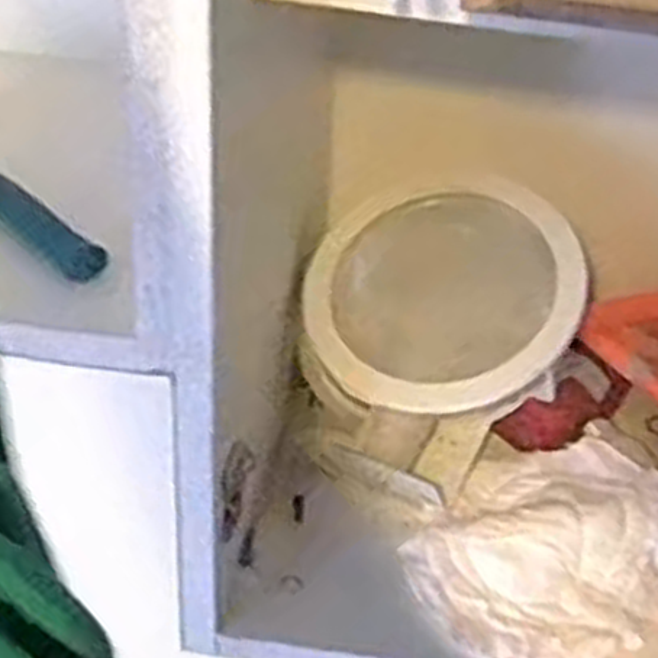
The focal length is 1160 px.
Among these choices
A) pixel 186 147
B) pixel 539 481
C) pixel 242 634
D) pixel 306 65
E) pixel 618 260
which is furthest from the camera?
pixel 618 260

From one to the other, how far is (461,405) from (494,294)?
0.078 meters

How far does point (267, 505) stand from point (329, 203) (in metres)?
0.270

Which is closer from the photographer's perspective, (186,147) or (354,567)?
(186,147)

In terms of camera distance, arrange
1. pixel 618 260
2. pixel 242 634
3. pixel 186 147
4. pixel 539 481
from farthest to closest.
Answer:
pixel 618 260 > pixel 539 481 > pixel 242 634 > pixel 186 147

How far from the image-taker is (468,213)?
0.777 metres

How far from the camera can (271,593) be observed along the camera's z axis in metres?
0.712

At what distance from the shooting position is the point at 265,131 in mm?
855

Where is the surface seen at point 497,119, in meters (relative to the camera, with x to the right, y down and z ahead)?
(0.132, -0.163, 0.906)

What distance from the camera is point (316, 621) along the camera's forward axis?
2.278ft

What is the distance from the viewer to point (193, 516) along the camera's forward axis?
64.8 centimetres

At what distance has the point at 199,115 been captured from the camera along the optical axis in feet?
1.697

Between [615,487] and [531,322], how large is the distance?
0.122 m

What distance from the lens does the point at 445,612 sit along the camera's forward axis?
0.689 m

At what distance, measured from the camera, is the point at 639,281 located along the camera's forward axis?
93.9 cm

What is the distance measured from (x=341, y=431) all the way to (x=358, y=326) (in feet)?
0.342

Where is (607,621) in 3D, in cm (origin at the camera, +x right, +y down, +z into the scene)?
(17.0, 17.8, 68.9)

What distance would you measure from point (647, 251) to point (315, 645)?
44.4cm

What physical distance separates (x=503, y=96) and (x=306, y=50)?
0.162m

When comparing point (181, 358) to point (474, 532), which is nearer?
point (181, 358)

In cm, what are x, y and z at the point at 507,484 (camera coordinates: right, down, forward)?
(12.1, 10.6, 77.6)

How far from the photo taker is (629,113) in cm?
88.3

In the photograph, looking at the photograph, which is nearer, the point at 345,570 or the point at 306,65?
the point at 345,570
